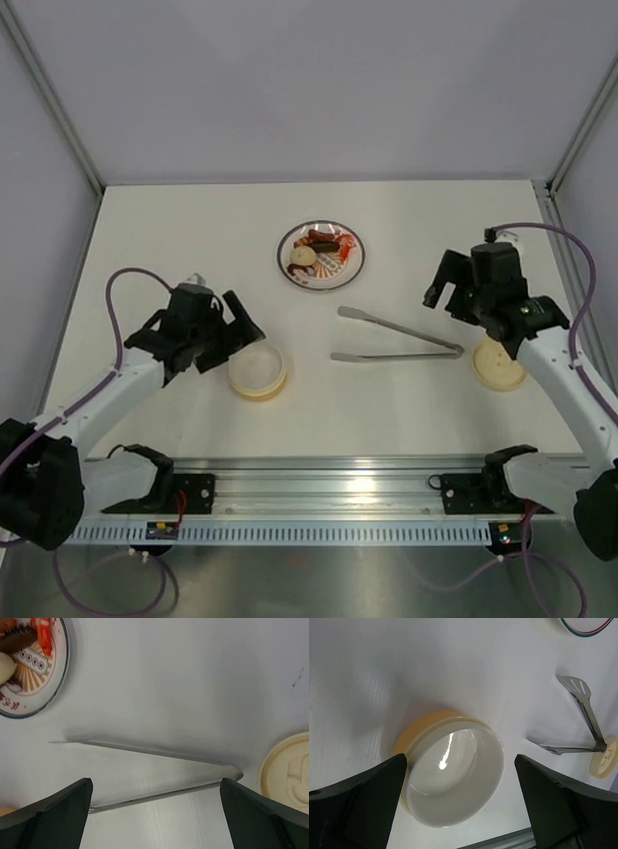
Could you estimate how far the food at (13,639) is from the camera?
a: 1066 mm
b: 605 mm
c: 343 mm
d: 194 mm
c
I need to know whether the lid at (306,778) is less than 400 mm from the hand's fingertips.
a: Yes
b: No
a
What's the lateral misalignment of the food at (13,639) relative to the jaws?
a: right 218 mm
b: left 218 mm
b
